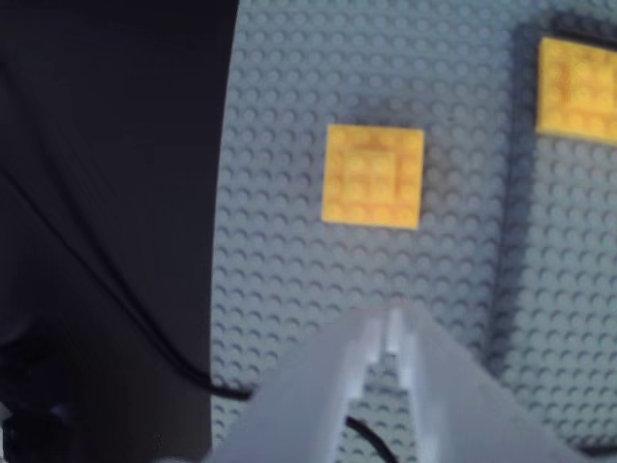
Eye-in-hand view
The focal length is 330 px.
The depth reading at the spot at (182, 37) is 8.8 in.
